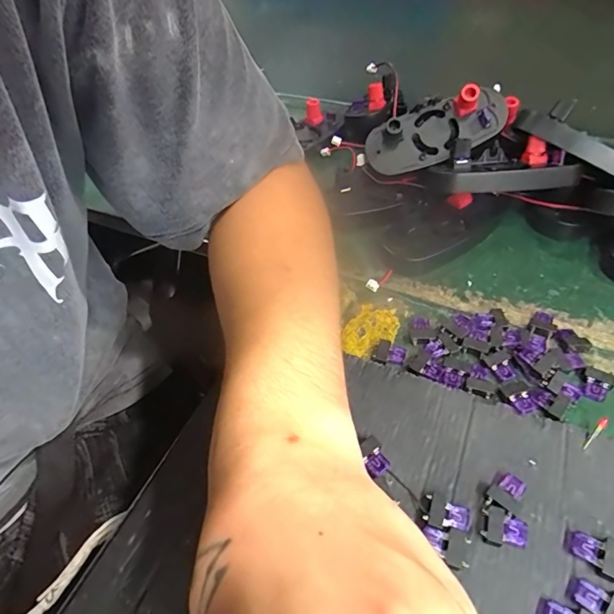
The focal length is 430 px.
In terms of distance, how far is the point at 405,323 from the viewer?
0.30 metres

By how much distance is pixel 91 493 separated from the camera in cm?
31.0

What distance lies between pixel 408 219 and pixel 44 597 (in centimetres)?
36.1

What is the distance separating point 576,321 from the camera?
289mm

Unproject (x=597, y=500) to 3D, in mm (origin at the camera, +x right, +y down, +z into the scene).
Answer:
(143, 95, 213)

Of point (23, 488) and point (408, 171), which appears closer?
point (23, 488)

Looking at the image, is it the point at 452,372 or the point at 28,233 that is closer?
the point at 28,233

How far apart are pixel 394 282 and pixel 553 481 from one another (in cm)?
16.2

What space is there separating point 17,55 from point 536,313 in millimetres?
314

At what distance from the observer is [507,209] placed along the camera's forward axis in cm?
36.3

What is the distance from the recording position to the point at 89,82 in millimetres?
189

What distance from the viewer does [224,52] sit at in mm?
223

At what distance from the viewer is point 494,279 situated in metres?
0.32

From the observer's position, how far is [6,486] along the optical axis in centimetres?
30.0

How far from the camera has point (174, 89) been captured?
211 millimetres

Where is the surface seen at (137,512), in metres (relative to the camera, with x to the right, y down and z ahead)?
(-0.088, 0.107, 0.226)

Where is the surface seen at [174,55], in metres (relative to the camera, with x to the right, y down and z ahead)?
(-0.062, -0.117, 0.202)

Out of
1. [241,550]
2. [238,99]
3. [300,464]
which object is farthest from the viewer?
[238,99]

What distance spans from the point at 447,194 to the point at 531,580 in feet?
0.86

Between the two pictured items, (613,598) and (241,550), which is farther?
(613,598)

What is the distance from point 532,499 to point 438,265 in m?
0.17

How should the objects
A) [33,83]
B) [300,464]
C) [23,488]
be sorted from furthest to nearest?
[23,488] → [33,83] → [300,464]

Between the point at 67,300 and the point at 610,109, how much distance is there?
831 millimetres
